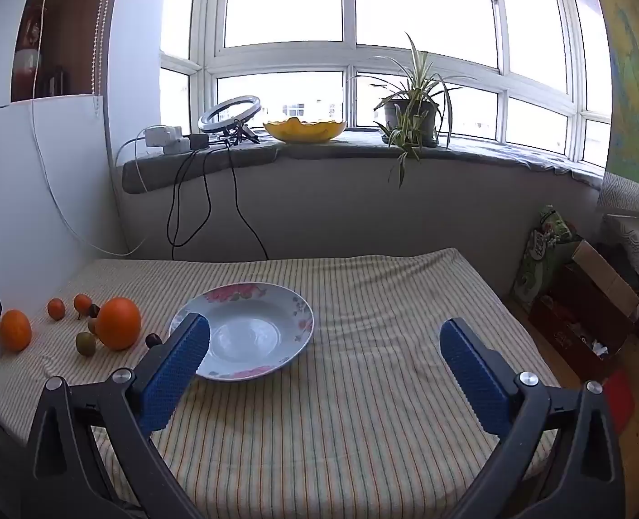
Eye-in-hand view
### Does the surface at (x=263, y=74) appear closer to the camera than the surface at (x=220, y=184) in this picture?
no

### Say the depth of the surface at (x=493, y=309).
0.347 meters

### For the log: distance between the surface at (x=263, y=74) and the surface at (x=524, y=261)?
1.346 meters

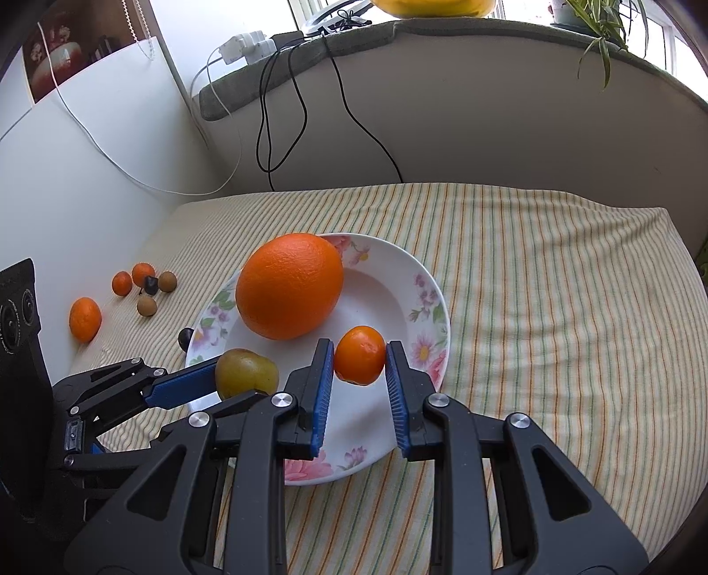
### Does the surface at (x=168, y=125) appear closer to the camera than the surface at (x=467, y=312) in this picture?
no

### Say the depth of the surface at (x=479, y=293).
0.182 meters

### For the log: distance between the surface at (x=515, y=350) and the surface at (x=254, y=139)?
0.521 meters

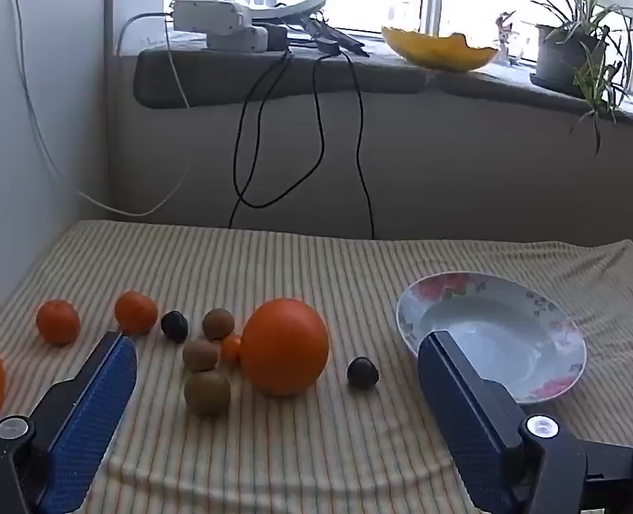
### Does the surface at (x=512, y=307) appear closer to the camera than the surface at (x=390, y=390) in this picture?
no

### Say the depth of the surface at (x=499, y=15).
1.152 meters

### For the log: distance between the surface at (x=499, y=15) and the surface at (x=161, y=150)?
1.142 meters

